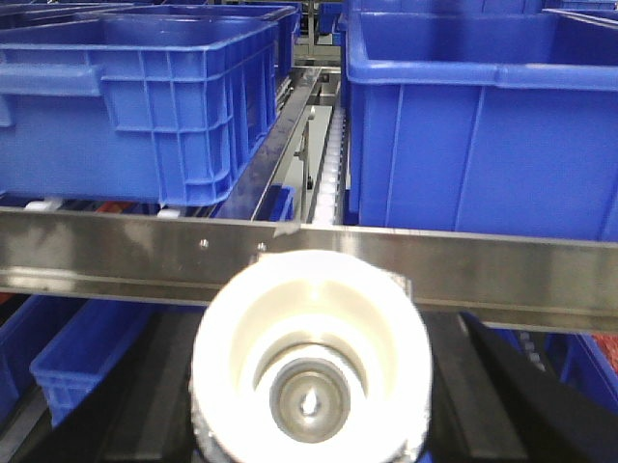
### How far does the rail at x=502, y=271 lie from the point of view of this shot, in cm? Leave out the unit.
43.2

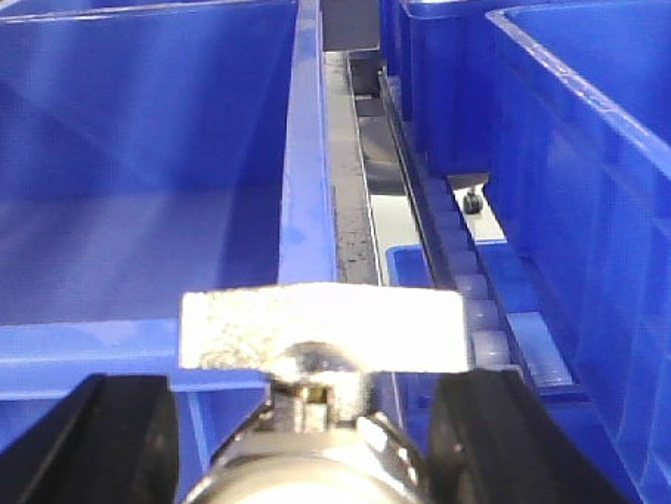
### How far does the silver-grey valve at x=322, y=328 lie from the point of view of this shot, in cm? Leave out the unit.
10.9

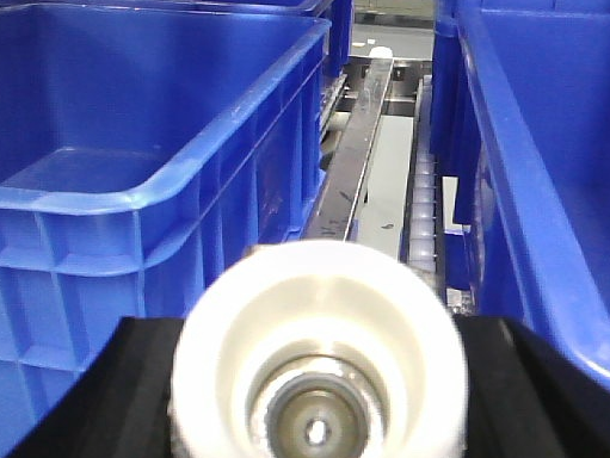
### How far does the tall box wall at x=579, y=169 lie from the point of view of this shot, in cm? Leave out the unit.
57.7

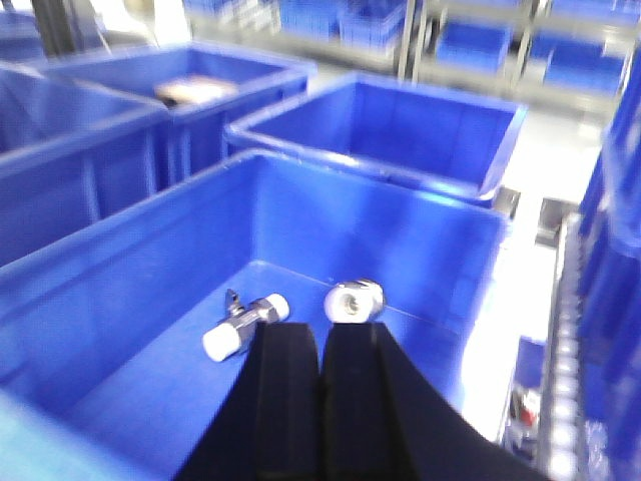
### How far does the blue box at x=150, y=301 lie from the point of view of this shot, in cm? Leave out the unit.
49.6

